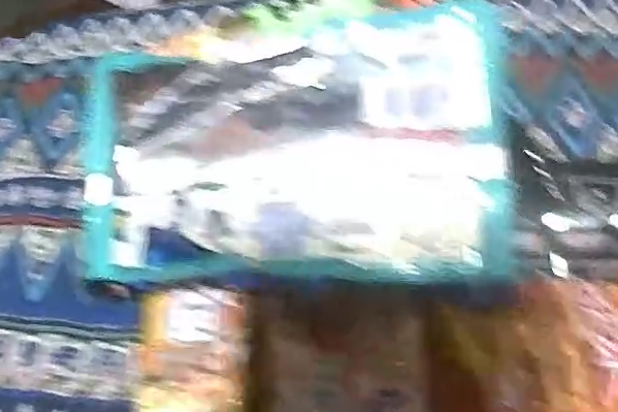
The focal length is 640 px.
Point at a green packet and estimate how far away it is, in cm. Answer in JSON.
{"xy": [348, 150], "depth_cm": 19.6}
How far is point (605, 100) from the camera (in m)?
0.258
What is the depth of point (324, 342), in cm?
23.2
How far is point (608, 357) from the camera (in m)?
0.172
